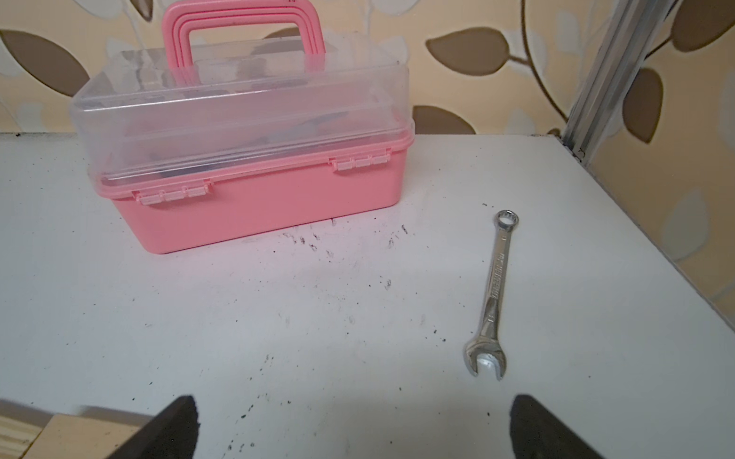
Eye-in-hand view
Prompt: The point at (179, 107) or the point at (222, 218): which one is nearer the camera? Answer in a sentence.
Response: Between the point at (222, 218) and the point at (179, 107), the nearer to the camera turns out to be the point at (179, 107).

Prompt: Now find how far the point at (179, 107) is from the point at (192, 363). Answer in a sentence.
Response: Going straight from the point at (192, 363) to the point at (179, 107) covers 17.3cm.

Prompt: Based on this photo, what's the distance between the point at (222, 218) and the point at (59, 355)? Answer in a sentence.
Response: The distance of the point at (222, 218) from the point at (59, 355) is about 14.8cm.

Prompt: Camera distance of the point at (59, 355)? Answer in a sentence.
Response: Along the camera's viewing axis, the point at (59, 355) is 21.1cm out.

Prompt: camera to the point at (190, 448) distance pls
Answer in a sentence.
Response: In this image, the depth of the point at (190, 448) is roughly 9.1cm.

